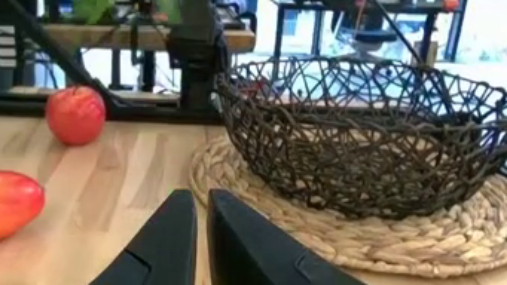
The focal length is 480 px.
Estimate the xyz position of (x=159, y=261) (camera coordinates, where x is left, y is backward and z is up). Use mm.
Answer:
(14, -71, -18)

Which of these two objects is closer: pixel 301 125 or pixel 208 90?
pixel 301 125

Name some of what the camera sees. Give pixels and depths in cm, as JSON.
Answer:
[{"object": "round straw mat", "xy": [391, 243], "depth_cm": 46.5}]

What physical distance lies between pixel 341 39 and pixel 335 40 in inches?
1.75

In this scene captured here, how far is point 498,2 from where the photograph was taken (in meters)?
4.305

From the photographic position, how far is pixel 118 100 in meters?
0.748

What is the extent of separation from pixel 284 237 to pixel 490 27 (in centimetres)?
477.5

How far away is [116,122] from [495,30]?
4.323m

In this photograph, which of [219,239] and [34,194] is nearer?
[219,239]

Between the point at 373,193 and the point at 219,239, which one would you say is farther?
the point at 373,193

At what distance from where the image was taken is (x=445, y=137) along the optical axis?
0.426m

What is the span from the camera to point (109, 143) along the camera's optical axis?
2.115 ft

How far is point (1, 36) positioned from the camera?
0.745 m

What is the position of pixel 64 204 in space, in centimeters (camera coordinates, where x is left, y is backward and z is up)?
(19.1, -47.3, -6.3)

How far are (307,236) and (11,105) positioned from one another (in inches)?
19.94

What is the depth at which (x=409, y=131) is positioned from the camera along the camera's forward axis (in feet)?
1.414

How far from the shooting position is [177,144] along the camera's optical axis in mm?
665

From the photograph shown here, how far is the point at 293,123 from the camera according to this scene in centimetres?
45.3
